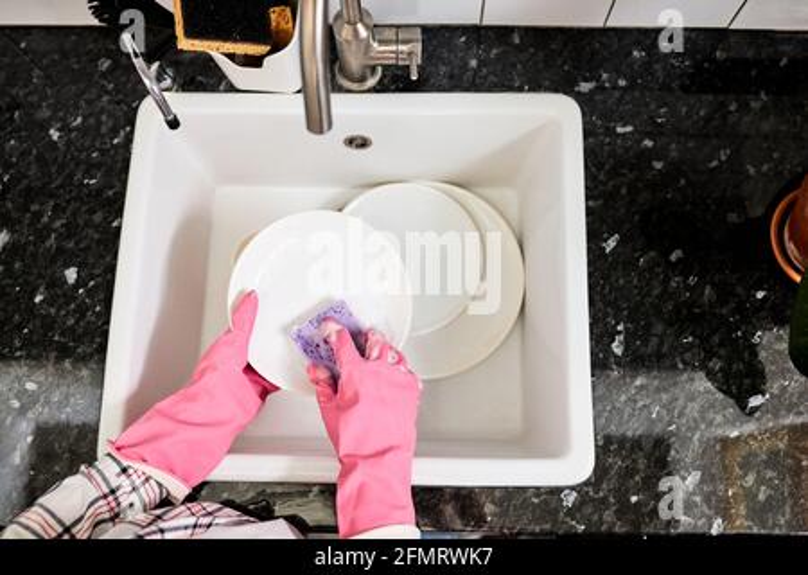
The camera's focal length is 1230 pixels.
Operator: Which has more distance from the camera: the white ceramic sink or the pink rubber glove at pixel (370, 430)?
Robot: The white ceramic sink, by depth.
Operator: camera to the white plate at pixel (469, 326) distance pls
Robot: Close to 1.53 meters.
Operator: Checking: how far is the purple sponge from my camera right now?
Robot: Approximately 1.46 meters.
Operator: what depth is the spot at (571, 401) at
Robot: It's about 1.36 meters away.
Operator: How far are the purple sponge at pixel (318, 342) and the pink rubber glove at pixel (370, 430) from each other?
Robot: The distance is about 0.15 meters.
